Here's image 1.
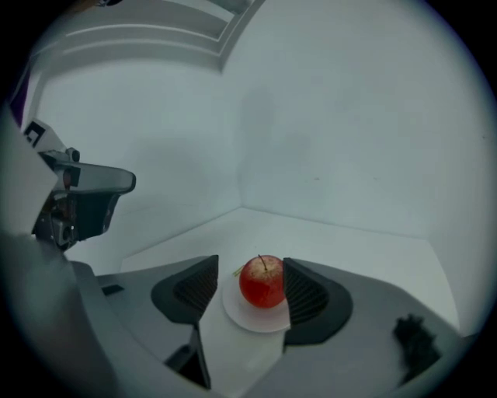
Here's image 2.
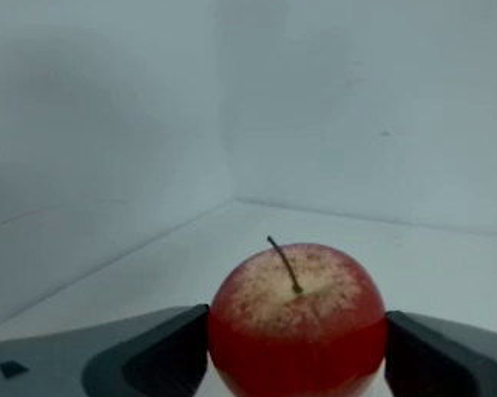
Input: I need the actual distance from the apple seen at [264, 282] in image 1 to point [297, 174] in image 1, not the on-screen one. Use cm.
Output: 35.5 centimeters
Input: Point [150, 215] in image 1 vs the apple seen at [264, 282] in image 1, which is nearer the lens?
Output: The apple seen at [264, 282] in image 1
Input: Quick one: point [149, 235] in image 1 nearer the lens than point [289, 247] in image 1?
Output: No
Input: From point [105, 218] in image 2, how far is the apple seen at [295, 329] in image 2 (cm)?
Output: 50.9 centimeters
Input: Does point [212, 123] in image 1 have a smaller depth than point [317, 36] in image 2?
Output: No
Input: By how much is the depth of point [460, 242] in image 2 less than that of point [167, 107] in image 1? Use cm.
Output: 11.8 centimeters
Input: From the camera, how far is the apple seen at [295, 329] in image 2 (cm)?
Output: 6.2 centimeters
